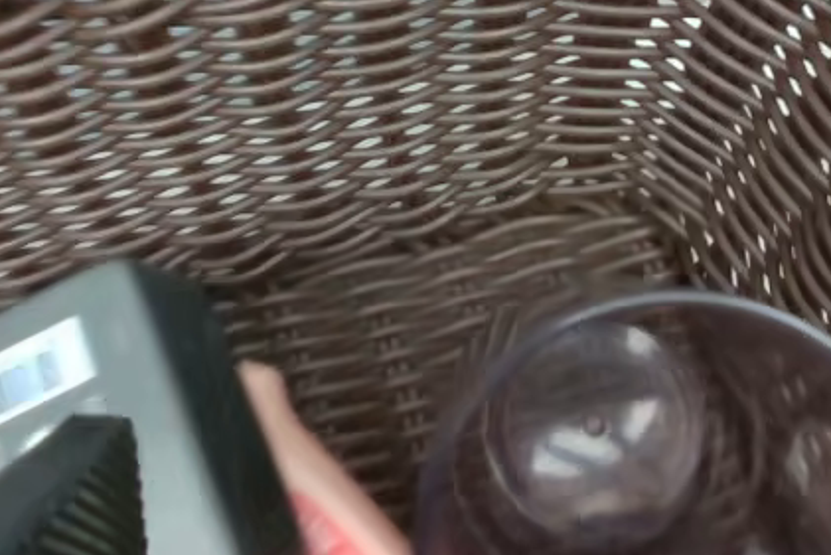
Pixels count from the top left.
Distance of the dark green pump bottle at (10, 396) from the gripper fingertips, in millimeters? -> Close to 102 mm.
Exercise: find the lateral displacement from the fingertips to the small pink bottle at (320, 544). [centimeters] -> About 2.9 cm left, I think.
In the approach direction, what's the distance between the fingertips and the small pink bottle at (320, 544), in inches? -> The small pink bottle at (320, 544): 2.7 in.
